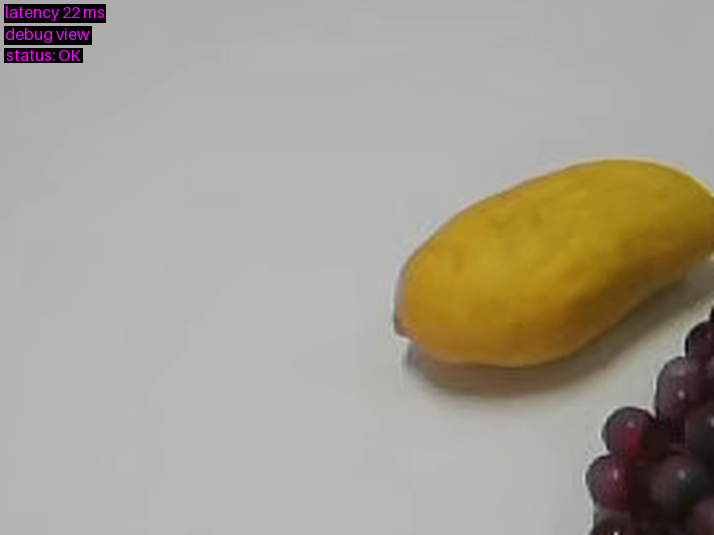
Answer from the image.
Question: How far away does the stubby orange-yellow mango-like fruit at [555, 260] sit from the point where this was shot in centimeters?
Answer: 41.3

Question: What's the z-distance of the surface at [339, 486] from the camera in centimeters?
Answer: 41.7

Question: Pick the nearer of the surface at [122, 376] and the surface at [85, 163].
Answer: surface at [122, 376]

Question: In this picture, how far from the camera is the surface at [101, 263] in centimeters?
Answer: 50.6

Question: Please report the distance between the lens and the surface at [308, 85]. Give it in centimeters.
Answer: 58.1

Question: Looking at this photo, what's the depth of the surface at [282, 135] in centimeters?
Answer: 55.5

